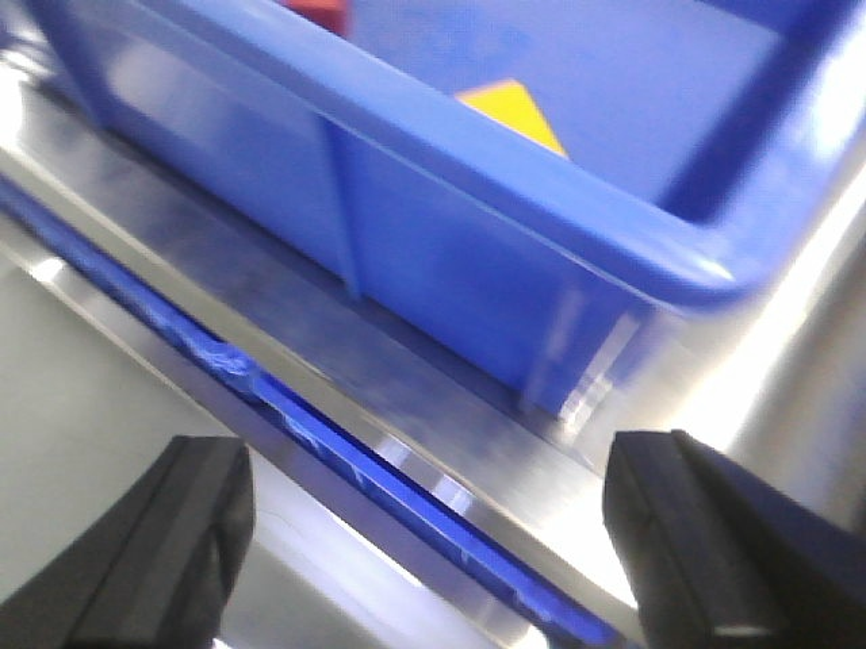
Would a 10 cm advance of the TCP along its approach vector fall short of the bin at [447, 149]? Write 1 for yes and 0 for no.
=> 0
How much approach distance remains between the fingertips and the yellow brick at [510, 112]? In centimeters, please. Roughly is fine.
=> 27 cm
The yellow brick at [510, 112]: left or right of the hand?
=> right
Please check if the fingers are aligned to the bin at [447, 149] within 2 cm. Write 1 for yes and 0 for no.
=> 0
